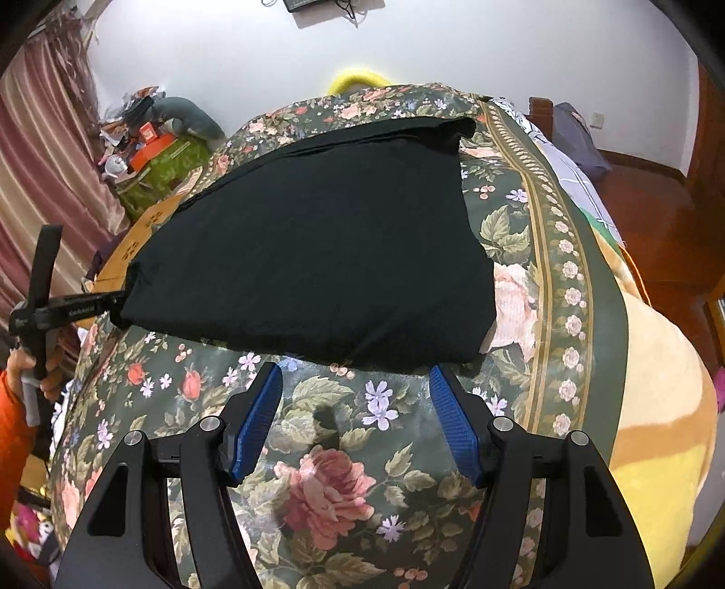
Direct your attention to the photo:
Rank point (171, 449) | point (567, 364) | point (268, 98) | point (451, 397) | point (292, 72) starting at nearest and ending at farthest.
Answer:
point (171, 449) < point (451, 397) < point (567, 364) < point (292, 72) < point (268, 98)

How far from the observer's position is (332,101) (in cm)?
56.0

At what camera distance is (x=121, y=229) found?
130.3 centimetres

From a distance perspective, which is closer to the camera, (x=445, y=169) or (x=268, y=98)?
(x=445, y=169)

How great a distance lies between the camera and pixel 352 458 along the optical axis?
13.5cm

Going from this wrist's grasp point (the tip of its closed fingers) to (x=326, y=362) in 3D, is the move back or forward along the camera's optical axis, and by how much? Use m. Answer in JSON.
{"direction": "forward", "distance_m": 0.038}

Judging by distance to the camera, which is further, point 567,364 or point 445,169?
point 445,169

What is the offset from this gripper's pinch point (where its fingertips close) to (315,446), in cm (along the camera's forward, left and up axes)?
(1.0, 2.3, -4.4)

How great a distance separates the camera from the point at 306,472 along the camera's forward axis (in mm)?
130

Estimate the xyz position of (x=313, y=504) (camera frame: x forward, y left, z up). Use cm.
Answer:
(11.9, 2.2, -10.8)

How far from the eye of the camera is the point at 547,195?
0.17 metres

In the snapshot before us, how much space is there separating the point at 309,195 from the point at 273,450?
183 mm

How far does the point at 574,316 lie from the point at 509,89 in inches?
55.54

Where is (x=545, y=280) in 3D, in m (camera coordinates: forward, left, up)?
(0.140, -0.116, 0.012)

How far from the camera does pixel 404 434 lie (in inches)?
5.44

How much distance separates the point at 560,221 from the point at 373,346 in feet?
0.52

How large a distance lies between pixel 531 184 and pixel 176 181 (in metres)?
1.33

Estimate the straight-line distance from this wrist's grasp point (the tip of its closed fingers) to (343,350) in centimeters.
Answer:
2.6

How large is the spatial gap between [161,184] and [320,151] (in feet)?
4.80

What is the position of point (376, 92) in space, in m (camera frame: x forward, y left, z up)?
(0.524, -0.053, 0.489)

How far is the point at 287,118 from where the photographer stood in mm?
570

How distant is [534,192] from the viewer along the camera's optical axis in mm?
175

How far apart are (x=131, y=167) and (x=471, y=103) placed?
66.41 inches

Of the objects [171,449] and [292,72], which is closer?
[171,449]

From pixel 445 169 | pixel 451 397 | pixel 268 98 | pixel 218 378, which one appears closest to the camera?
pixel 451 397

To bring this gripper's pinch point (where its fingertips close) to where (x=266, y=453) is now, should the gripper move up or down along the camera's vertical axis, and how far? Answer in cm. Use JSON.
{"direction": "down", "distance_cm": 5.1}

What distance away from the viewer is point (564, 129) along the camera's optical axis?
799 mm
